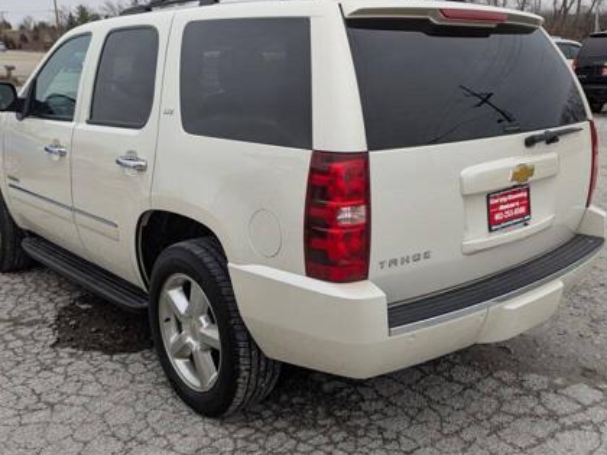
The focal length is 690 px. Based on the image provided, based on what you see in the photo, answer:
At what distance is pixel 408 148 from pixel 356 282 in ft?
1.77

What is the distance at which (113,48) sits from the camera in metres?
3.78

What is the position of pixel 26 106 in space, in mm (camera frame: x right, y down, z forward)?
(-1790, -789, 4573)

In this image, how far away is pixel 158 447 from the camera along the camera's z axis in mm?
3046

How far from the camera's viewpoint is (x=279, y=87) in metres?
2.71

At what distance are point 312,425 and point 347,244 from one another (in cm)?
111

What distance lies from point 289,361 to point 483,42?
5.29ft

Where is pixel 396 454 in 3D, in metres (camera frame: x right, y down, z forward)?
(0.40, 0.97, 2.92)

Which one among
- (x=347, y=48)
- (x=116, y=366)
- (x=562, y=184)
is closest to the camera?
(x=347, y=48)

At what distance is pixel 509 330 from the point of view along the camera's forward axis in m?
2.85

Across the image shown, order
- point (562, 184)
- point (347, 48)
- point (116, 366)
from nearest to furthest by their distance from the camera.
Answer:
point (347, 48) < point (562, 184) < point (116, 366)

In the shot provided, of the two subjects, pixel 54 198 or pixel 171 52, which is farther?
pixel 54 198

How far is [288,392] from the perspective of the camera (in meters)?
3.46

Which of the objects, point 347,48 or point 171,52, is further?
point 171,52

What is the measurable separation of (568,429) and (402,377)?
86 cm

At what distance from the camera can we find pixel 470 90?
2.83 metres

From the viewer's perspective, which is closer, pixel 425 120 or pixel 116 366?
pixel 425 120

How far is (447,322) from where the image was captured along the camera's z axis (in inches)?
103

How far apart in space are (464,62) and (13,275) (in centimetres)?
399

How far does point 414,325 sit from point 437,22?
1.23m

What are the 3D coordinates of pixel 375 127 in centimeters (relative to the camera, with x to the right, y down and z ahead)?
(26, -37, 250)

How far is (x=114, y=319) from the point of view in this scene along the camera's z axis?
446cm

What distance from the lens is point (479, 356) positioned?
12.4 ft
